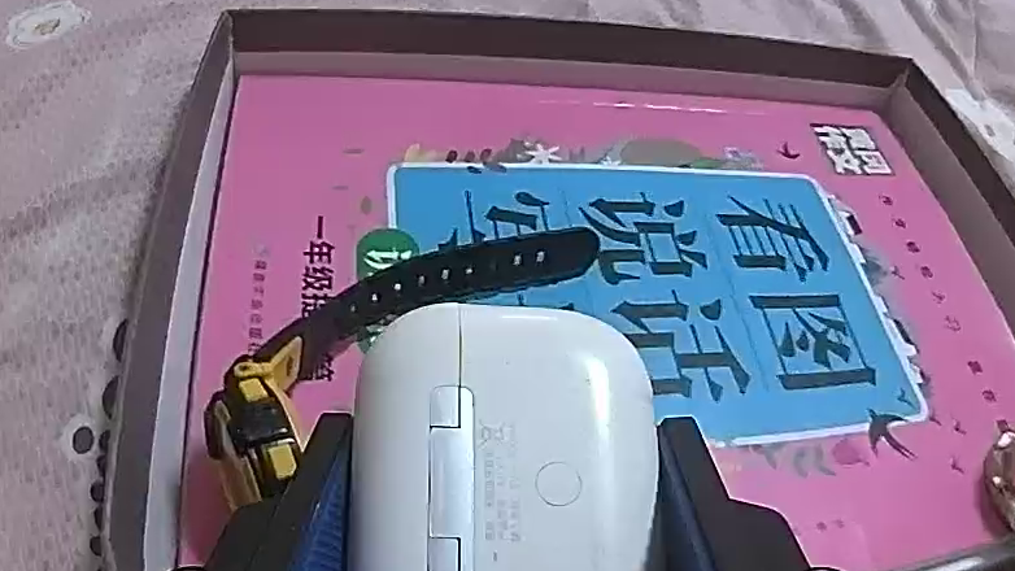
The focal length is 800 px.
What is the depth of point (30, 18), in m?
0.291
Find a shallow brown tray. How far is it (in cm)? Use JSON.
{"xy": [569, 35], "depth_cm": 31.0}
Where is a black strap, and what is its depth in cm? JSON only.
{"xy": [451, 280], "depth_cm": 23.1}
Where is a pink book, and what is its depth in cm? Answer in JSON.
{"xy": [658, 236], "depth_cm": 27.2}
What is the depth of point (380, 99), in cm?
29.8
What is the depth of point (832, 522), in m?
0.206
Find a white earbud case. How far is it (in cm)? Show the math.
Pixel: (508, 508)
Edge pixels: (352, 502), (657, 515)
Apparent size = √((657 - 352)² + (515 - 502)²) = 305 px
Real size ≈ 4.1 cm
Depth = focal length · real size / apparent size = 800 · 4.1 / 305 = 10.8 cm
